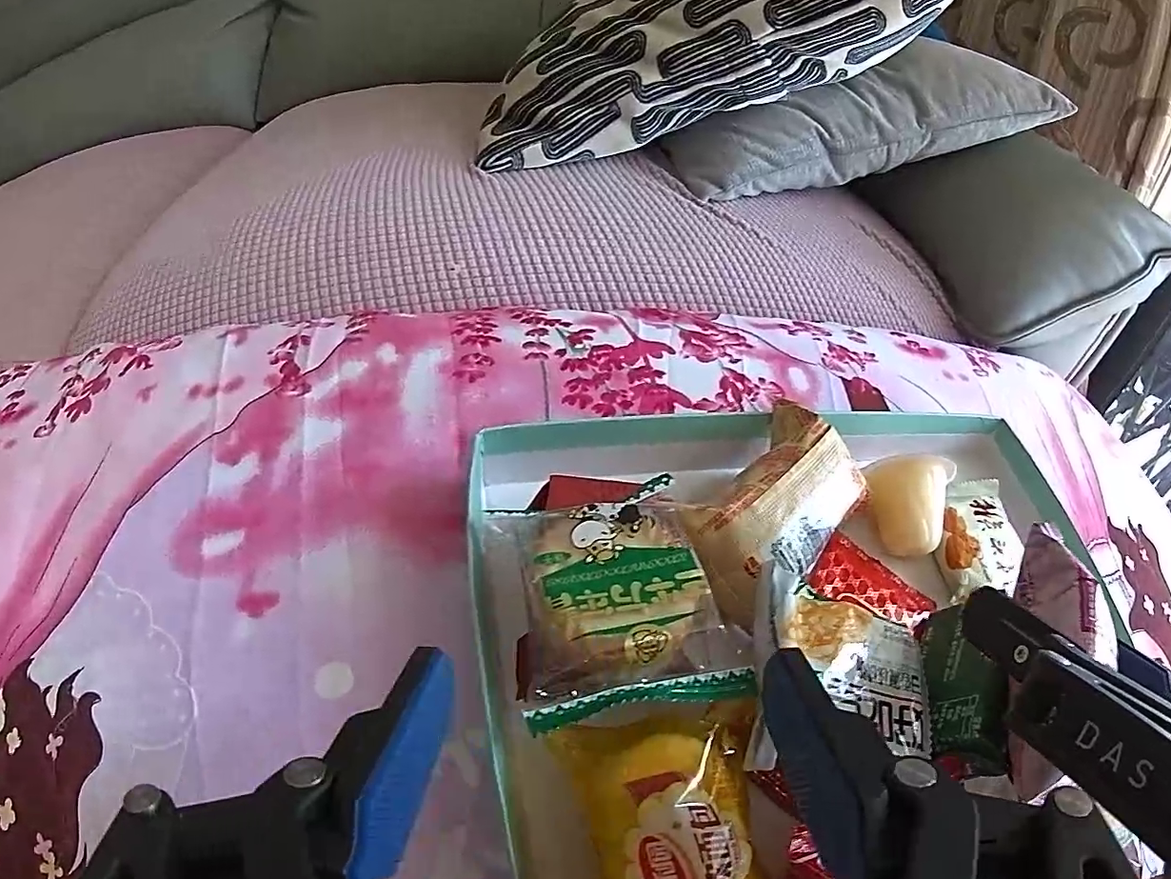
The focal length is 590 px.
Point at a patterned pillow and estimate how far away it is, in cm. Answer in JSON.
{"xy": [709, 27], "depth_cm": 30.4}
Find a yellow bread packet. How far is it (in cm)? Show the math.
Pixel: (794, 495)
Opposite edges: (733, 483), (817, 556)
Size in pixels = √((817 - 733)² + (556 - 483)²) = 111 px
Actual size ≈ 4.0 cm
Depth = focal length · actual size / size in pixels = 590 · 4.0 / 111 = 21.3 cm
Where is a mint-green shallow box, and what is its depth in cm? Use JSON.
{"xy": [704, 452], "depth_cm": 24.9}
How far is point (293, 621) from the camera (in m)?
0.187
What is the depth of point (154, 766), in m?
0.143
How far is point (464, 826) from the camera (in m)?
0.157
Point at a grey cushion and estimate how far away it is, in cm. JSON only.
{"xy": [931, 100], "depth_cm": 35.5}
